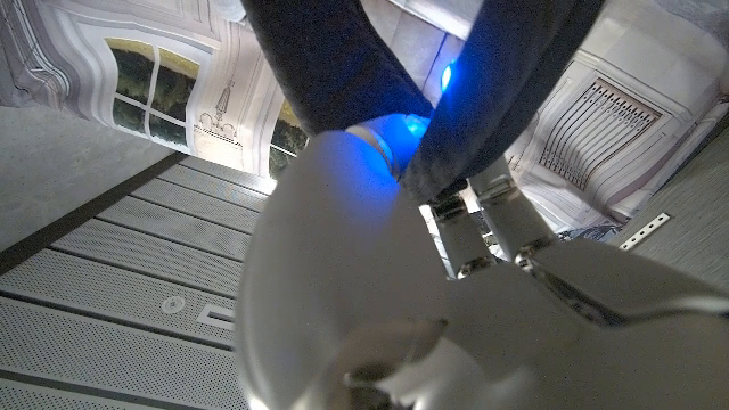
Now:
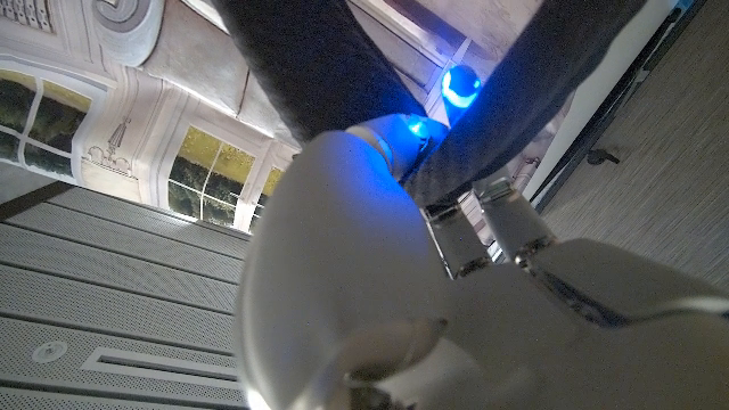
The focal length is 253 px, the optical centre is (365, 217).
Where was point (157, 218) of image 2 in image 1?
[240, 191]
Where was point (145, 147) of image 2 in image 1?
[248, 111]
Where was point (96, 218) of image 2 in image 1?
[194, 191]
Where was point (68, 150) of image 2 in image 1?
[183, 119]
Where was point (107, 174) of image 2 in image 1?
[216, 142]
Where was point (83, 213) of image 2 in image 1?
[184, 187]
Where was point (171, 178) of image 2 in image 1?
[272, 143]
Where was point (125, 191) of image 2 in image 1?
[231, 159]
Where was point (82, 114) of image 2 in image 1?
[192, 81]
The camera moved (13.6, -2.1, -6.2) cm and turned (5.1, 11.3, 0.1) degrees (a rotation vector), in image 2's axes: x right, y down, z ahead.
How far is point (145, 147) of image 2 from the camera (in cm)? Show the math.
Same point in image 1: (248, 111)
Lens distortion: small, but non-square pixels can throw off triangulation
Estimated depth ≈ 57.1 cm
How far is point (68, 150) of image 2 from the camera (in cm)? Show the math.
Same point in image 1: (183, 119)
Lens distortion: small, but non-square pixels can throw off triangulation
Estimated depth ≈ 55.4 cm
